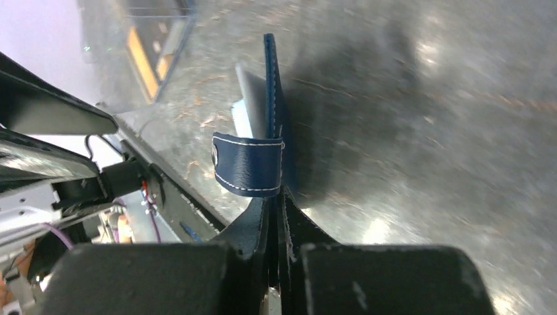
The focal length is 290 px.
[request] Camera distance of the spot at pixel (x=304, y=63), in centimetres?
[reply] The estimated depth of the spot at pixel (x=304, y=63) from the camera is 18.2 centimeters.
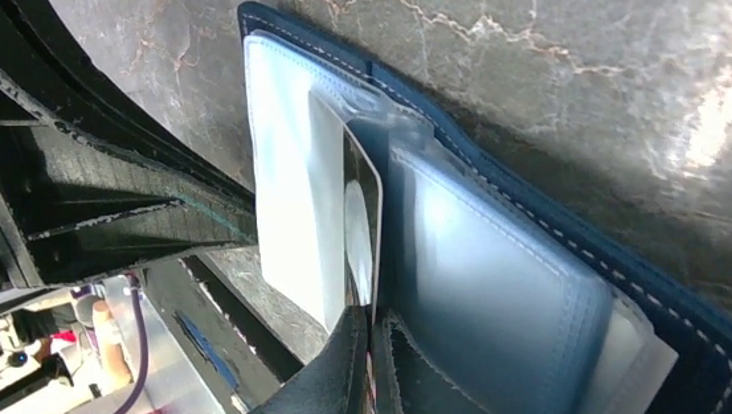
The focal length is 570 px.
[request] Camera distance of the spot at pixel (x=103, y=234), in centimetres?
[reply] The estimated depth of the spot at pixel (x=103, y=234) from the camera is 20.0 centimeters.
